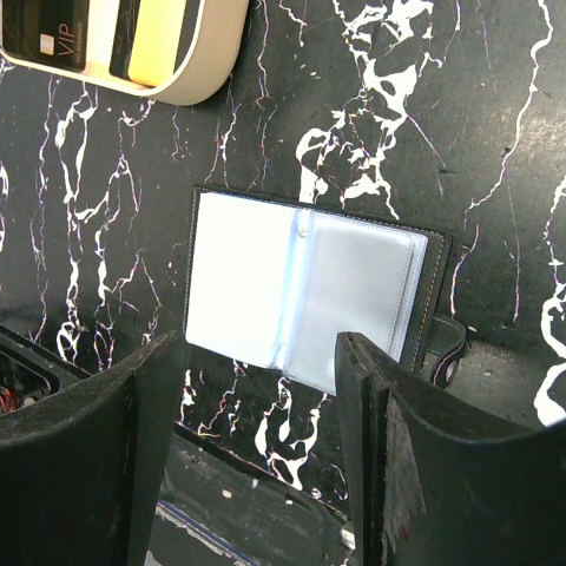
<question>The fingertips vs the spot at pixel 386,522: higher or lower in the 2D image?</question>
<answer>In the 2D image, the fingertips appear higher than the spot at pixel 386,522.</answer>
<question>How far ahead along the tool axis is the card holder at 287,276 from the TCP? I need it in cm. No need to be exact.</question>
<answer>Around 9 centimeters to go.</answer>
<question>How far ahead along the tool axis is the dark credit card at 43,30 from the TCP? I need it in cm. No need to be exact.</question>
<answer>Around 24 centimeters to go.</answer>
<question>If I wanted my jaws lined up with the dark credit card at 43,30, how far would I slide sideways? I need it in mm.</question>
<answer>Around 147 millimeters to the left.</answer>
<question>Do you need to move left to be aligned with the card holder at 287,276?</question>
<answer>No</answer>
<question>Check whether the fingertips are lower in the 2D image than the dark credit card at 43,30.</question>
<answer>Yes.</answer>
